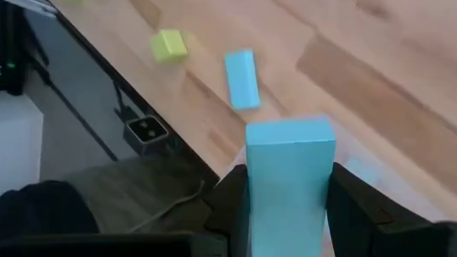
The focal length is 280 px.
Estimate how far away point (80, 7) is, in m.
0.450
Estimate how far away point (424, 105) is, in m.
0.226
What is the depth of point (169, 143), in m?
0.395
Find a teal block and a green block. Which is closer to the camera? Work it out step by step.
Teal block: at (290, 145), depth ≈ 8.5 cm
Green block: at (169, 50), depth ≈ 32.4 cm
Depths: 8.5 < 32.4
Closer: teal block
